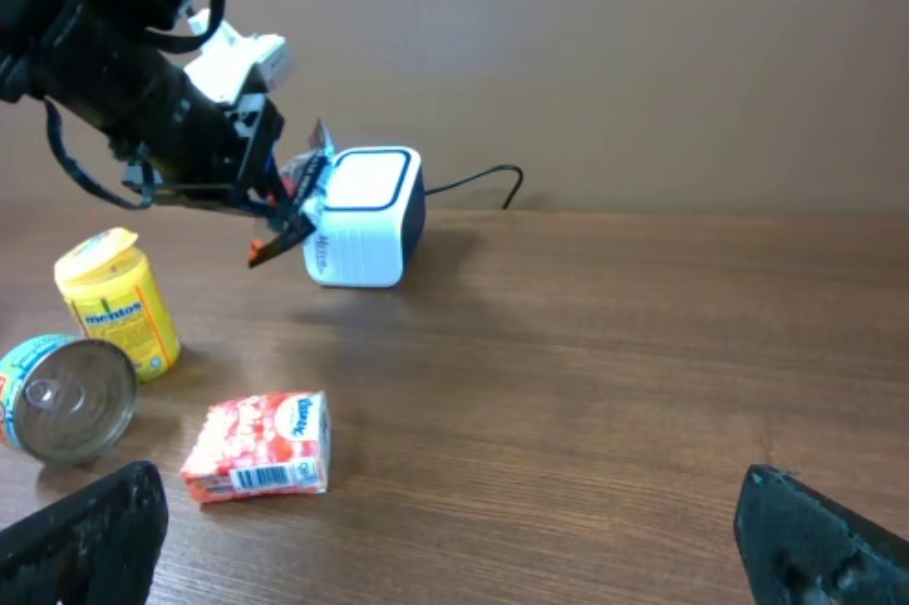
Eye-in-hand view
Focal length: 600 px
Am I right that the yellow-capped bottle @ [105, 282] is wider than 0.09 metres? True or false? false
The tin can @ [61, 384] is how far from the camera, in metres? approximately 0.337 metres
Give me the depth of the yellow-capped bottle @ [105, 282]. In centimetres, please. approximately 38.1 centimetres
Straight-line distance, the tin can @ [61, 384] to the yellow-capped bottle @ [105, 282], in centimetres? approximately 7.2 centimetres
